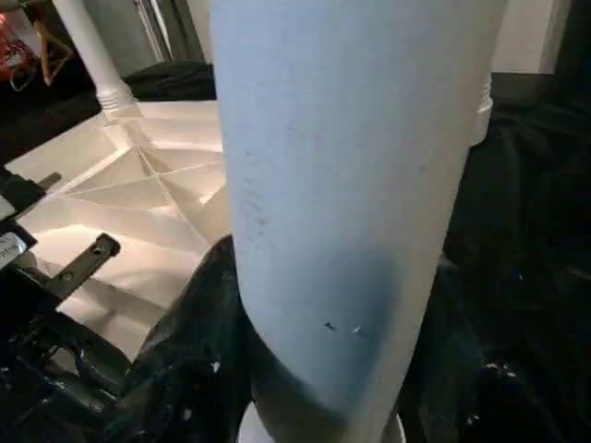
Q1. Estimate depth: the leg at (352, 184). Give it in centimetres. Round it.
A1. ~5 cm.

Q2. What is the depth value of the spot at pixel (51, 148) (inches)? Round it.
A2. ~19 in.

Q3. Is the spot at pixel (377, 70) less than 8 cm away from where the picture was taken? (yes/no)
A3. Yes.

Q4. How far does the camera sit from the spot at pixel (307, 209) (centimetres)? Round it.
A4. ~5 cm.

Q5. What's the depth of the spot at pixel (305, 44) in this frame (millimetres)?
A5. ~43 mm.

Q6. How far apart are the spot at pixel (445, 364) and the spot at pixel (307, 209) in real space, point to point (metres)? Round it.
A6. ~0.04 m.

